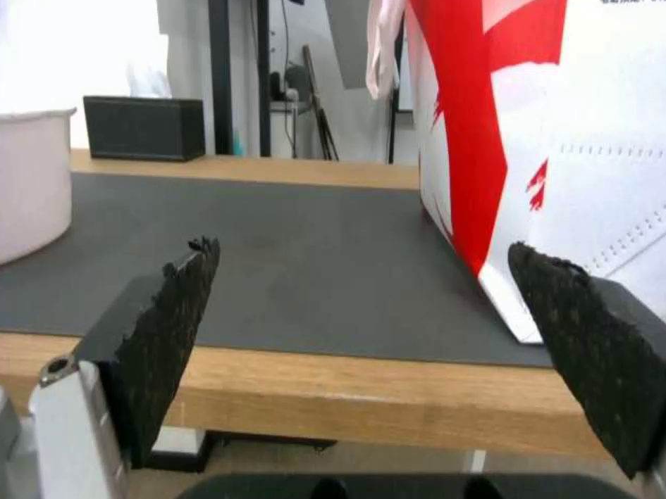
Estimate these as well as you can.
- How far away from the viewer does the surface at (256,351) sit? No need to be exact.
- Estimated at 21 cm.
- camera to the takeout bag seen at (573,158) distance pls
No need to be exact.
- That's 20 cm.
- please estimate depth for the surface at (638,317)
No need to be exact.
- Close to 8 cm.
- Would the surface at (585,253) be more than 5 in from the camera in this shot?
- Yep
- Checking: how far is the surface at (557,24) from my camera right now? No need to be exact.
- About 19 cm from the camera.
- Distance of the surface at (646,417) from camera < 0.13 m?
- Yep
